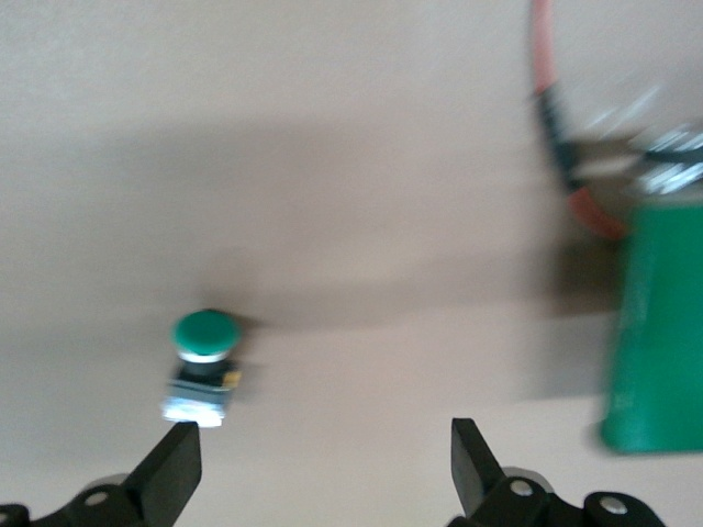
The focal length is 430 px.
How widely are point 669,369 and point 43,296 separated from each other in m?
0.379

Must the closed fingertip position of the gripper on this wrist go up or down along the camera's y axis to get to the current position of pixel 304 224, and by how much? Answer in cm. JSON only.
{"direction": "up", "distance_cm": 8.9}

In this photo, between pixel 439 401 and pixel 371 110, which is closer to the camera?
pixel 371 110

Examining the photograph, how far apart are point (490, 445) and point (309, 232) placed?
223mm

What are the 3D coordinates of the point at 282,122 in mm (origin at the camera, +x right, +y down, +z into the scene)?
(-40, -81, 235)

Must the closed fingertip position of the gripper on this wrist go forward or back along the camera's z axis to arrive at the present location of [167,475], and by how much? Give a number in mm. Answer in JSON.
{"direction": "back", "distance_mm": 41}

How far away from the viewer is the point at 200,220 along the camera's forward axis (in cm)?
26.0

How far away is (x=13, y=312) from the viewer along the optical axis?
0.952 feet

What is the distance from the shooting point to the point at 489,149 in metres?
0.238

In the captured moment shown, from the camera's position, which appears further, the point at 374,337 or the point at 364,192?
the point at 374,337

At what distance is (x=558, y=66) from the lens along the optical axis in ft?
0.721

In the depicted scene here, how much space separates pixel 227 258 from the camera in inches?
10.66

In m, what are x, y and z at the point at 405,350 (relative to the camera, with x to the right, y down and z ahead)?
(0.036, 0.058, 0.298)

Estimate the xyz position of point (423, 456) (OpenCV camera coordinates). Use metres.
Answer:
(0.055, 0.151, 0.341)

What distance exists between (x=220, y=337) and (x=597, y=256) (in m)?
0.242

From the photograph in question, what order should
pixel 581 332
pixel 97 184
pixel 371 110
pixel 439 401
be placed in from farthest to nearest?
pixel 439 401
pixel 581 332
pixel 97 184
pixel 371 110

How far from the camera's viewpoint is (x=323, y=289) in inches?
10.98

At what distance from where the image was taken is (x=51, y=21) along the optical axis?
0.708 feet

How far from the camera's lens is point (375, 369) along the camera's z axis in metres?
0.305

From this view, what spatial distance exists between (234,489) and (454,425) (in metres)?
0.291

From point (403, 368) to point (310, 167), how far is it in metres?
0.155

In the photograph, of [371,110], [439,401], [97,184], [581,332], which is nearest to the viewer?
[371,110]

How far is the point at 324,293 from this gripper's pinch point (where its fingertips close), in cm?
12.5

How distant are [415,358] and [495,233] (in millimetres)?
104

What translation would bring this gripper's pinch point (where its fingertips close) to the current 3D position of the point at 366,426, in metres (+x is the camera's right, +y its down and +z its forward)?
(0.019, 0.060, 0.165)

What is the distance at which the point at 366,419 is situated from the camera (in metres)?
0.326
